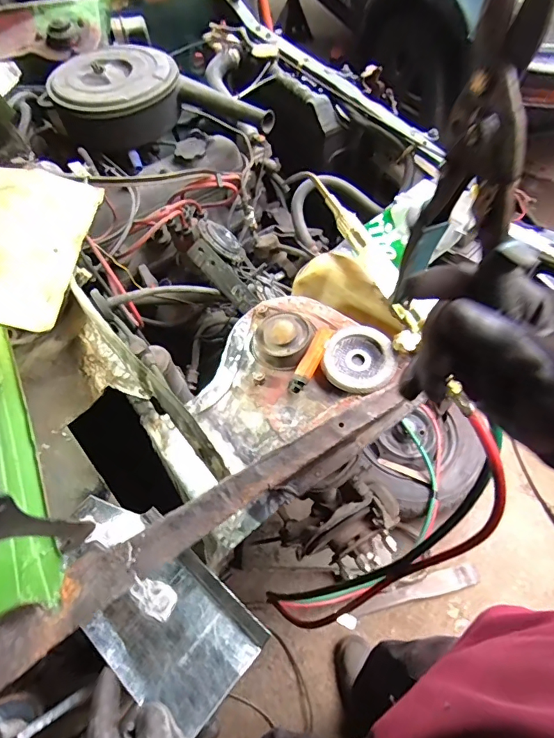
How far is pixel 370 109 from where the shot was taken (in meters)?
0.897

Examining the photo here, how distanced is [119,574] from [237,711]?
1.037 m

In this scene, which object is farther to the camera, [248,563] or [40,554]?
[248,563]

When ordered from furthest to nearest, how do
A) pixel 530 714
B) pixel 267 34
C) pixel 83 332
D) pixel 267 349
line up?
pixel 267 34 → pixel 83 332 → pixel 267 349 → pixel 530 714

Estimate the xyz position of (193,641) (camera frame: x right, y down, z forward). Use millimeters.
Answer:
(-73, 239, 392)

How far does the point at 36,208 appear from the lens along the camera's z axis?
0.465m

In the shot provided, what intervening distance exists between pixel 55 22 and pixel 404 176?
2.700ft

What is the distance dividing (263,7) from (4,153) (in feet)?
6.225

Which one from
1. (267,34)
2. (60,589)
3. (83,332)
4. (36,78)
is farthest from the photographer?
(267,34)

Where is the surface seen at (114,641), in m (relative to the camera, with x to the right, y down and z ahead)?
(-0.144, 0.243, 0.398)

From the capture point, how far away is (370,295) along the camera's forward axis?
0.563 meters

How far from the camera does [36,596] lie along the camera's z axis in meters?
0.344

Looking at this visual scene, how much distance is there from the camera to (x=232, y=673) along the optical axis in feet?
1.240

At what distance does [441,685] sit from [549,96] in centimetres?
255.6

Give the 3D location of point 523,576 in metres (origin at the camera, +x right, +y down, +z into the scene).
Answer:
(0.744, 0.626, 1.348)

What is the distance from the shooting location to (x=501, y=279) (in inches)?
10.19

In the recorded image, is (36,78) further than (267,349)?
Yes

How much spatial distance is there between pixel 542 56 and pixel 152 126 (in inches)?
74.09

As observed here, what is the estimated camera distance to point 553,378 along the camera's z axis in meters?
0.247

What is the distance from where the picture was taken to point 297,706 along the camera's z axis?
1.143 meters

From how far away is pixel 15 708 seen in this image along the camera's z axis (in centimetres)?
44.3

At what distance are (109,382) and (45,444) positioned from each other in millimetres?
105

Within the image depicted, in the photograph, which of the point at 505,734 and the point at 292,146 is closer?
the point at 505,734
